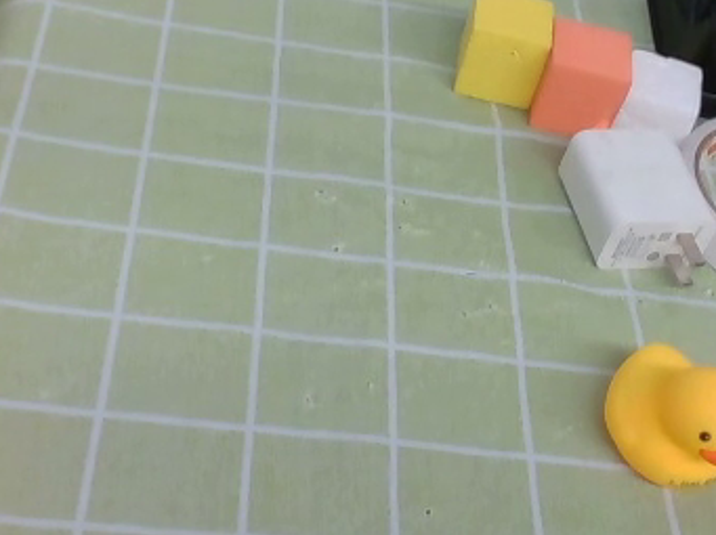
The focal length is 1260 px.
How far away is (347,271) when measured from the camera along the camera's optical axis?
1.537ft

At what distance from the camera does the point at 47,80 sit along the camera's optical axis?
1.648 feet

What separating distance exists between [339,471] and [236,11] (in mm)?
232

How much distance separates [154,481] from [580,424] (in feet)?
0.487

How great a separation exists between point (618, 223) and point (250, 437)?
6.54 inches

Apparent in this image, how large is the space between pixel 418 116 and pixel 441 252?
7.7 centimetres

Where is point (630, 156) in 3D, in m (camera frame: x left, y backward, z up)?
(-0.109, -0.503, 0.045)

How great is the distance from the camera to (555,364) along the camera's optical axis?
459mm

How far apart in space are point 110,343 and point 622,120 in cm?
24.2

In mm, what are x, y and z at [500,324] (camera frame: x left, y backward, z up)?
(-53, -467, -21)

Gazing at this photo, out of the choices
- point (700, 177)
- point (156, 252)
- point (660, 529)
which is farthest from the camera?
point (700, 177)

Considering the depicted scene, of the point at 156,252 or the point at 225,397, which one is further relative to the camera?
the point at 156,252

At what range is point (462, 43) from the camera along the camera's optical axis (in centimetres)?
54.3

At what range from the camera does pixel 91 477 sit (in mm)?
394

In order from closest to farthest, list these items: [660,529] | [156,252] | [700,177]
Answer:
1. [660,529]
2. [156,252]
3. [700,177]

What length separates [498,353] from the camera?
1.499 feet

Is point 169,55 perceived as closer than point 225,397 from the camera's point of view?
No

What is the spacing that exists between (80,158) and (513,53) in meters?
0.183

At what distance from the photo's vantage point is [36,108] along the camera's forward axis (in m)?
0.492

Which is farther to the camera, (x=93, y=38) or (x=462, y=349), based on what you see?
(x=93, y=38)

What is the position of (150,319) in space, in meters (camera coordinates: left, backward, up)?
(0.071, -0.436, -0.018)

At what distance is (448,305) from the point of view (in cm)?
46.8

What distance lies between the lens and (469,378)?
44.7cm
